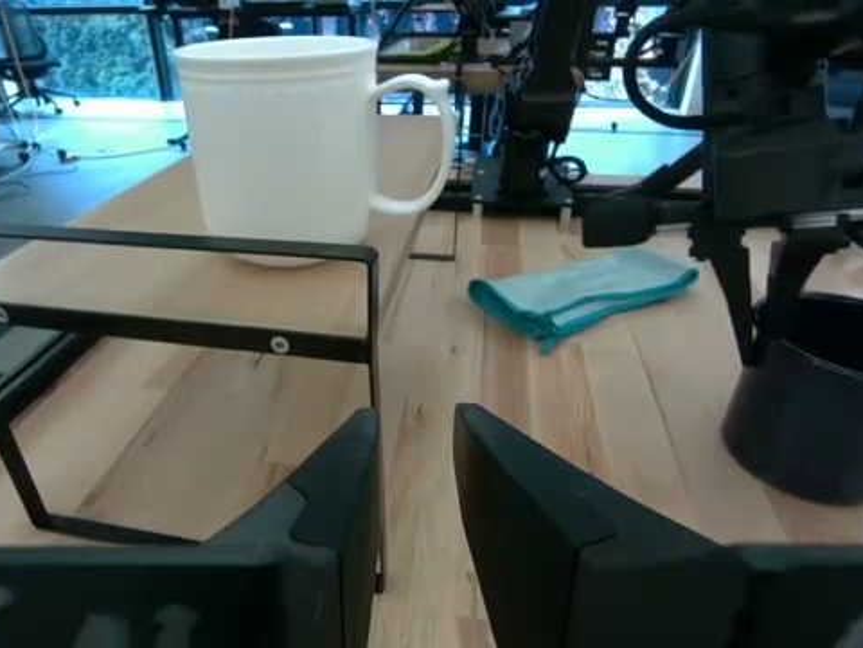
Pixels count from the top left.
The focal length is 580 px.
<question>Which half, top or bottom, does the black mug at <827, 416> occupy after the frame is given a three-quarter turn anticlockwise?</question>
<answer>Bottom.</answer>
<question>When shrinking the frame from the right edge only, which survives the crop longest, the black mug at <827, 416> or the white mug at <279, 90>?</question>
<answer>The white mug.</answer>
